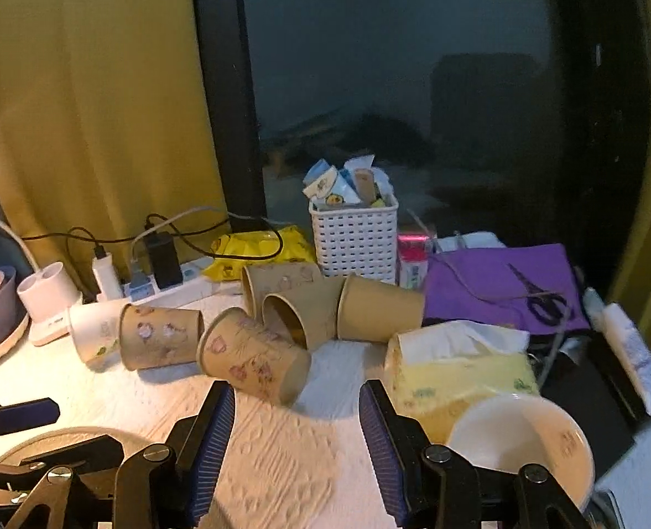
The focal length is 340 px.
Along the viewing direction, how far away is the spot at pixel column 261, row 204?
Roughly 0.501 m from the viewpoint.
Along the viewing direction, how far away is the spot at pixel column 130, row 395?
Roughly 0.289 m from the viewpoint.
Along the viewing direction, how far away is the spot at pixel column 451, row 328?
Roughly 0.250 m from the viewpoint.
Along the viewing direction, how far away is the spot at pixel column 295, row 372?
Roughly 0.267 m from the viewpoint.
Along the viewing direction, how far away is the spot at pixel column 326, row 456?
Roughly 0.236 m from the viewpoint.
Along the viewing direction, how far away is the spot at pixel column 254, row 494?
Roughly 0.205 m from the viewpoint.
